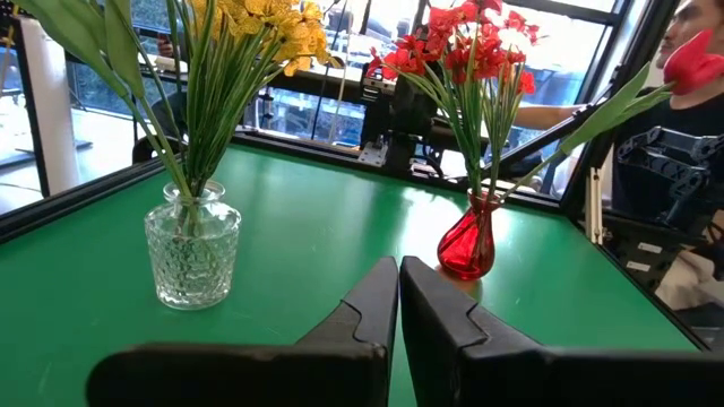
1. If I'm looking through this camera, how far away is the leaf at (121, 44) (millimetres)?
Roughly 246 mm from the viewpoint.
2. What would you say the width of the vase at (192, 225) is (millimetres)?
Around 75 mm across.
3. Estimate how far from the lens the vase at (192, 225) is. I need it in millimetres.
It's about 300 mm away.
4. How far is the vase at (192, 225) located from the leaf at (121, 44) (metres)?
Roughly 0.139 m.
